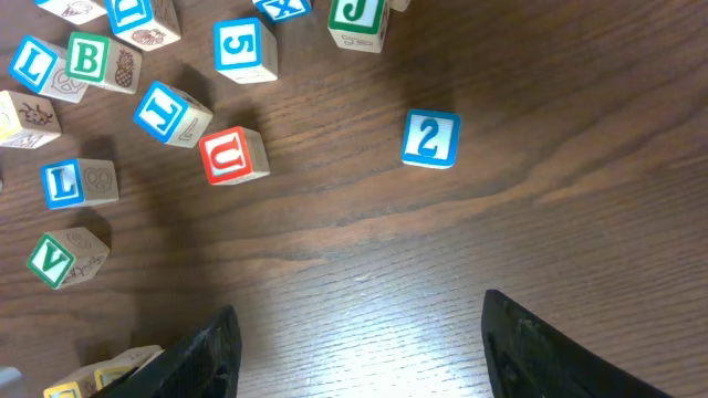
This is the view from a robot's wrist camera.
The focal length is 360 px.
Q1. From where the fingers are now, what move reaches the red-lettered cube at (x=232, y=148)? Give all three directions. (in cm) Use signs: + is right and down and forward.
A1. [-7.3, -0.7, +14.0]

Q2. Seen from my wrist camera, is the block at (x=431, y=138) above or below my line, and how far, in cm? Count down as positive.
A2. -1.7

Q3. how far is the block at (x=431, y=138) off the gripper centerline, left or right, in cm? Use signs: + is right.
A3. +4.5

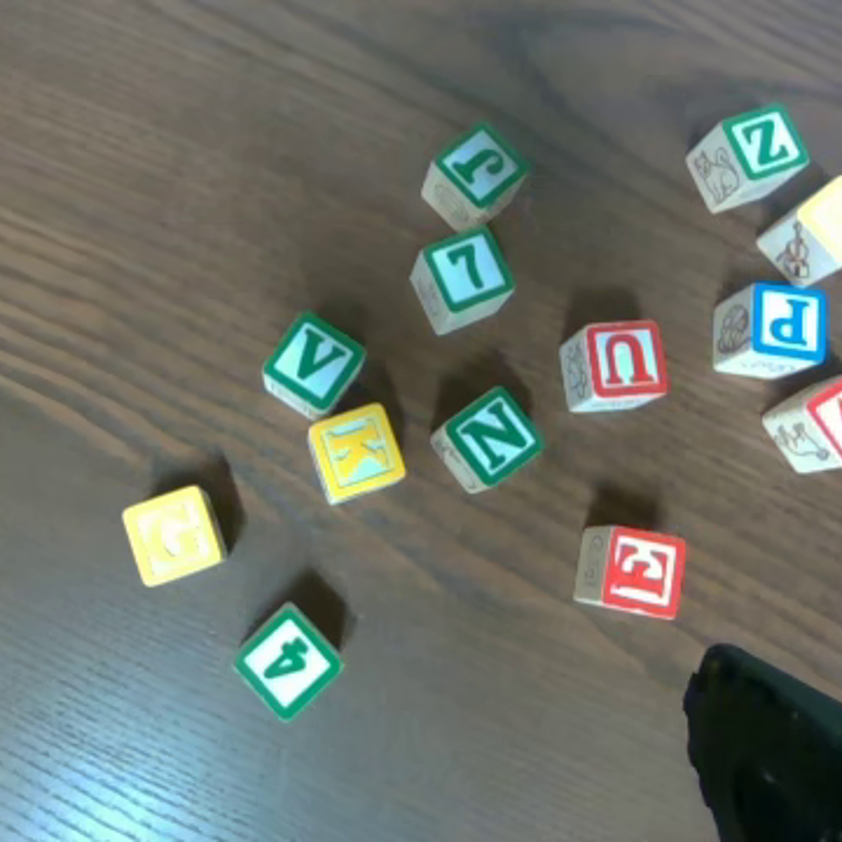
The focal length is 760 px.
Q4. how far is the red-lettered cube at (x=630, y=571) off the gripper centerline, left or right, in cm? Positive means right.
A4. +11.8

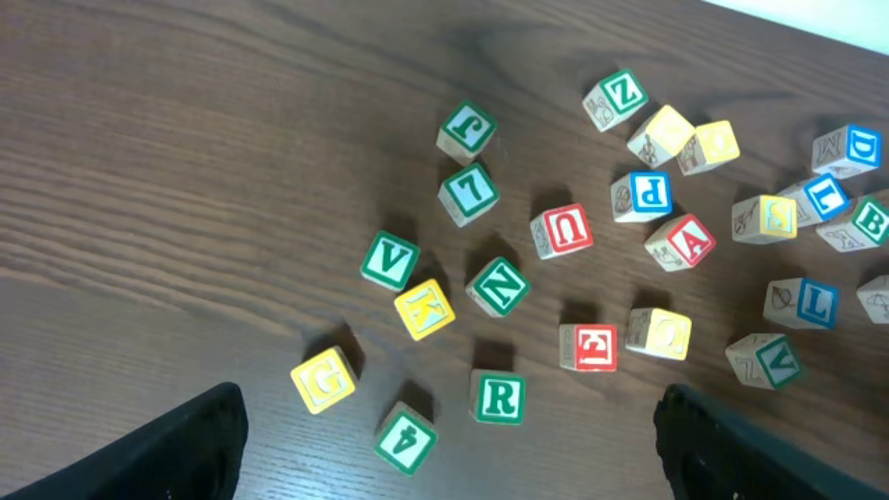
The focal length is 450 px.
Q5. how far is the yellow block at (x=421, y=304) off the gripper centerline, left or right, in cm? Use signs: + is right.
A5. -1.6

